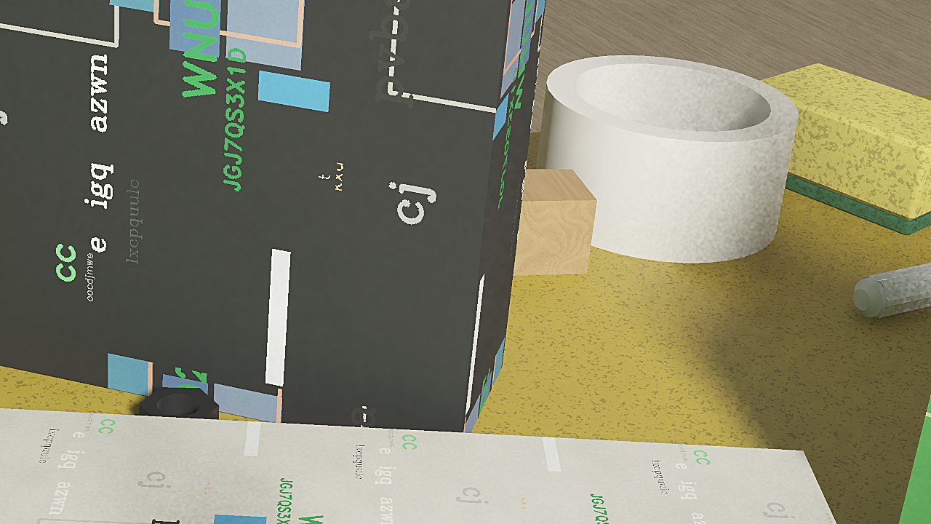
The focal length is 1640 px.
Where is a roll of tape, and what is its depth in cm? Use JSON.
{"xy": [671, 169], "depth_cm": 59.0}
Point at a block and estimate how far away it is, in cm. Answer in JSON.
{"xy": [554, 224], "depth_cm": 57.6}
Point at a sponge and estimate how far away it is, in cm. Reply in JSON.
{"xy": [860, 146], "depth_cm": 65.3}
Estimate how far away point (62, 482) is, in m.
0.41
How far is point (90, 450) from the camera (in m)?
0.42
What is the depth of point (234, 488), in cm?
41.4
